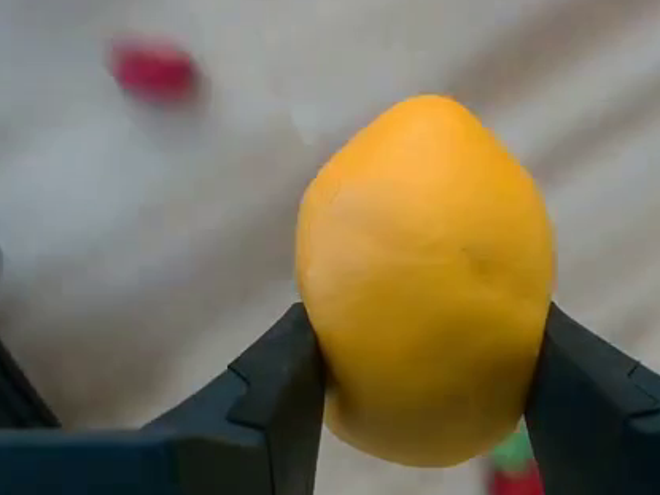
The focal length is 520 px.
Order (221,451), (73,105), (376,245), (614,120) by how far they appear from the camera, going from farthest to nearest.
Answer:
(614,120)
(73,105)
(376,245)
(221,451)

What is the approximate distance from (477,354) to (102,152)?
0.747ft

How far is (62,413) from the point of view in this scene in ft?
0.85

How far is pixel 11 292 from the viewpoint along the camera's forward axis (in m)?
0.25

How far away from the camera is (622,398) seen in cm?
6.2

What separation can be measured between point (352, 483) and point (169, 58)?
0.757 ft

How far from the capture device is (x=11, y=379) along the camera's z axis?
0.25m

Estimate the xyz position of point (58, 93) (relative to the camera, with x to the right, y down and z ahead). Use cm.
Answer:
(-12.8, -7.3, 25.2)

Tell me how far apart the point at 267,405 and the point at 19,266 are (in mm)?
234

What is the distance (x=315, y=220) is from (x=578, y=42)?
0.838ft

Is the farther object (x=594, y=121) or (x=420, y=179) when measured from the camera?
(x=594, y=121)

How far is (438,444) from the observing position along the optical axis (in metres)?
0.09

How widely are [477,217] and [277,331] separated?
3.8 cm

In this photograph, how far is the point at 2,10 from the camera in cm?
24.9

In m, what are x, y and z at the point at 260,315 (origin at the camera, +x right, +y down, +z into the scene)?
(-0.035, 0.034, 0.263)

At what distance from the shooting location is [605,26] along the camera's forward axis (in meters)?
0.27

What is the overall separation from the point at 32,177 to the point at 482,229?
24.1 centimetres

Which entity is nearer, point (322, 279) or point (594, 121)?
point (322, 279)

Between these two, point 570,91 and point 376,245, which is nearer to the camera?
point 376,245

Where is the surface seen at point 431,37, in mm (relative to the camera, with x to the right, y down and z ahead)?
(54, -110, 265)

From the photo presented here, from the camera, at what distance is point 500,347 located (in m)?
0.08

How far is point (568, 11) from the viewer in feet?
0.89

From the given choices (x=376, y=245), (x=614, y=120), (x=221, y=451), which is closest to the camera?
(x=221, y=451)
